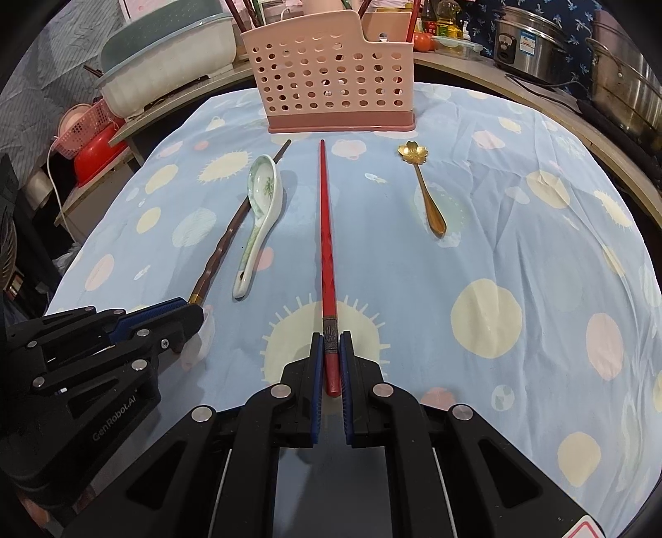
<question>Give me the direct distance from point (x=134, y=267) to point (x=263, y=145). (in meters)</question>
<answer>0.196</answer>
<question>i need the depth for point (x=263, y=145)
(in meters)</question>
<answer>0.266</answer>
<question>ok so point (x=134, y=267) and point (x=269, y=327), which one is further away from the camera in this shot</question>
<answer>point (x=134, y=267)</answer>
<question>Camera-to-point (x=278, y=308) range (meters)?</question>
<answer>0.145</answer>
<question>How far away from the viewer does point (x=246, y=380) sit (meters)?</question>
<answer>0.123</answer>
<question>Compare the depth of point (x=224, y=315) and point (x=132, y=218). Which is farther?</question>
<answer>point (x=132, y=218)</answer>
